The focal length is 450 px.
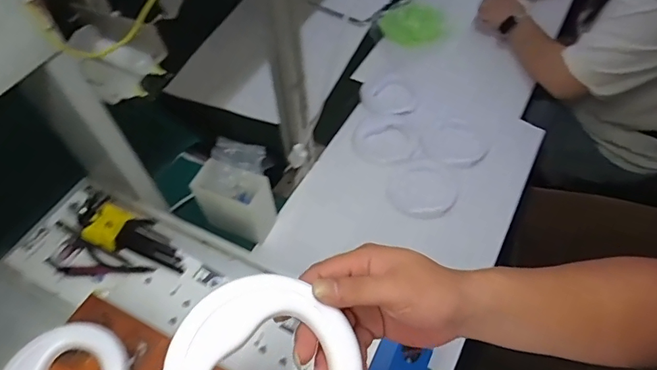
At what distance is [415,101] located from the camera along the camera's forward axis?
1.012m

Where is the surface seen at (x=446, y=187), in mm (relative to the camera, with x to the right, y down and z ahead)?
(222, 4, 857)

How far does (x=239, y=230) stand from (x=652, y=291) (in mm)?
602

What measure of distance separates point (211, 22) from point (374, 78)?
0.536m

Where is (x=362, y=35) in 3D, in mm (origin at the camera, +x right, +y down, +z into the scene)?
(84, -371, 1126)

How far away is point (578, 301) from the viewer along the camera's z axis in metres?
0.378

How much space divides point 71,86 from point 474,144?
714mm

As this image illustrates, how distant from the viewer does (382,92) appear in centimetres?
102.5

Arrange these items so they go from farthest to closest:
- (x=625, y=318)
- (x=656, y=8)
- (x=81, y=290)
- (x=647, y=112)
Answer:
(x=647, y=112) > (x=656, y=8) > (x=81, y=290) > (x=625, y=318)

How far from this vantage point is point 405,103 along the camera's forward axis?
1007mm

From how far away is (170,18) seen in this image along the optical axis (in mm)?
1251

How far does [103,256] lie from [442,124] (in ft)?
2.271

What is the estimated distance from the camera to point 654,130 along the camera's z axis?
1.035m

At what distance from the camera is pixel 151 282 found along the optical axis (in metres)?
0.601

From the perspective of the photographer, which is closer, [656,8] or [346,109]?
[656,8]

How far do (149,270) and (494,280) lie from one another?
0.446 m

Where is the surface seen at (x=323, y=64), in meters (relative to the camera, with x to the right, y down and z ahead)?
(-0.011, -0.277, 1.041)

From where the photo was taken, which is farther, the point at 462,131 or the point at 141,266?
the point at 462,131

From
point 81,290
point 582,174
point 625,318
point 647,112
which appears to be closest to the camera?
point 625,318

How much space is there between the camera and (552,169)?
1247mm

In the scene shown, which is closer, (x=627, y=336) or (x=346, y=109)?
(x=627, y=336)

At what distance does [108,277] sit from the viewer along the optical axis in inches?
23.82

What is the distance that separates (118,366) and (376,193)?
0.512 meters
